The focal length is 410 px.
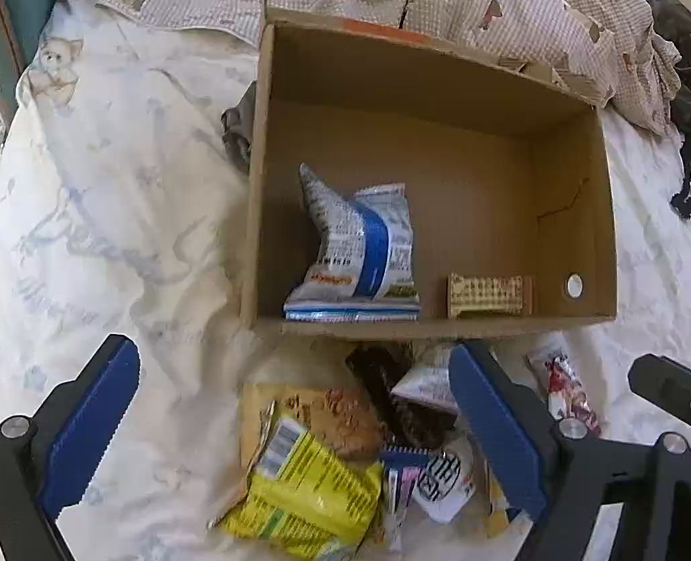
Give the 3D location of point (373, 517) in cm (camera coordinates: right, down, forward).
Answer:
(2.2, 14.8, 22.6)

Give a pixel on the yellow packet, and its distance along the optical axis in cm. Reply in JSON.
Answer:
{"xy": [311, 496], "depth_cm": 20.7}

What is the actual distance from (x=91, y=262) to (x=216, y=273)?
0.10 meters

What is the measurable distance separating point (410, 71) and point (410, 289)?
157mm

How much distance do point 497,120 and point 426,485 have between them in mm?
303

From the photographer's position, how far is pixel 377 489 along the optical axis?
0.22 m

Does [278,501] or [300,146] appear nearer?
[278,501]

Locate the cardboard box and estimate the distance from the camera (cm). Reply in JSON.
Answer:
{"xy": [572, 201], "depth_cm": 33.0}

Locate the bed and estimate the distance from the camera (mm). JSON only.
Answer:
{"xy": [130, 228], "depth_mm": 294}

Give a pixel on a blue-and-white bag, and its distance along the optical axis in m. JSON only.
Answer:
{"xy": [361, 248], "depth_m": 0.262}

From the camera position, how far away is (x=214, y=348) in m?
0.27

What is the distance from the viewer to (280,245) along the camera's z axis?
0.31m

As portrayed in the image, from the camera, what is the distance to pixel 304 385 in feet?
0.92

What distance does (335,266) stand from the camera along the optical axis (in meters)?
0.26

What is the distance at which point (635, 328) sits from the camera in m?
0.37

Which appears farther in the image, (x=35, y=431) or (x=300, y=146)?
(x=300, y=146)

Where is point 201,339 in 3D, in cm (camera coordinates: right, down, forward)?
(-9.7, 4.2, 26.8)

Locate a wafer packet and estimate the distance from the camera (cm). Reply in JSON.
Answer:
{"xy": [489, 295], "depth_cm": 34.6}

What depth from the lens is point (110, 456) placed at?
0.22 m

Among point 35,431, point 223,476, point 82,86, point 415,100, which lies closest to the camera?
point 35,431

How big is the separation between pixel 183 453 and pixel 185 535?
0.06 m

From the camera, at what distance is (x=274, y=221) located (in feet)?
1.01
